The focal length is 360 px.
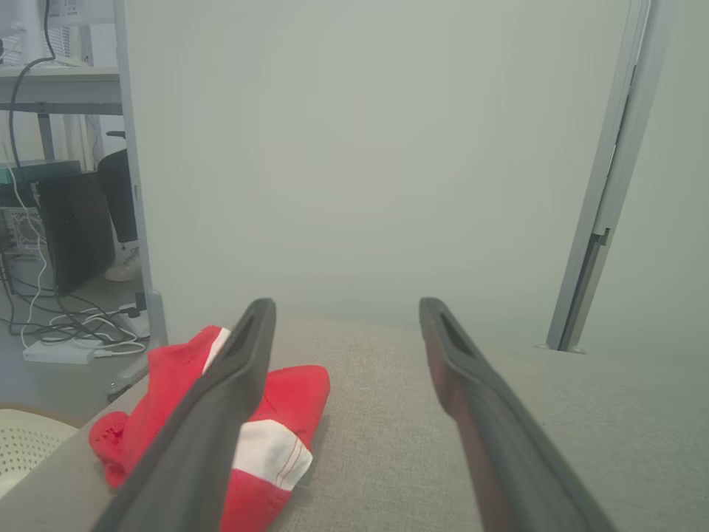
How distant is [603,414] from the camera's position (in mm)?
345

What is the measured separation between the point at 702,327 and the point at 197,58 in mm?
1132

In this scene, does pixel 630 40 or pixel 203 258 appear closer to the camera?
pixel 630 40

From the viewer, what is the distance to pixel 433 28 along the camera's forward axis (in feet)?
2.124

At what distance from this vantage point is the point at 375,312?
0.805 metres

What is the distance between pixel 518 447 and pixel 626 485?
30.5 centimetres

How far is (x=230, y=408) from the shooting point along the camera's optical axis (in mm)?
70

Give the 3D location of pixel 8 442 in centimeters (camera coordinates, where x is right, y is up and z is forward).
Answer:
(-63.1, -32.0, 61.4)

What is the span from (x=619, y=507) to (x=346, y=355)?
28.1 cm

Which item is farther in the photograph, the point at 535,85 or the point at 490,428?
the point at 535,85

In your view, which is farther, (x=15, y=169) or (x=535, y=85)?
(x=15, y=169)

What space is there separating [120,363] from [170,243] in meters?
0.454

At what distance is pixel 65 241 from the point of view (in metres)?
1.312

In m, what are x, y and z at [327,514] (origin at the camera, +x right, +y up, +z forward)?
(-0.018, -0.167, 0.232)

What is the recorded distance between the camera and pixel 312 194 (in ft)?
2.502

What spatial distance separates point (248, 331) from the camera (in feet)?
0.289

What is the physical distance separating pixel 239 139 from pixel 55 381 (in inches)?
32.18

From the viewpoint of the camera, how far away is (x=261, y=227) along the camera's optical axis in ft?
2.628

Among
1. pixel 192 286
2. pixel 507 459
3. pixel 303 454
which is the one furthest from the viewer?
pixel 192 286

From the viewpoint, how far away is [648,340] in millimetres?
716

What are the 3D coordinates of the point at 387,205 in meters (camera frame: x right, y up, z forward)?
(0.067, 0.121, 0.742)

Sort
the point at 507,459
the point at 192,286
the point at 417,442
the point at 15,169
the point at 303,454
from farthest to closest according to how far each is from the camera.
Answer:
the point at 15,169
the point at 192,286
the point at 417,442
the point at 303,454
the point at 507,459
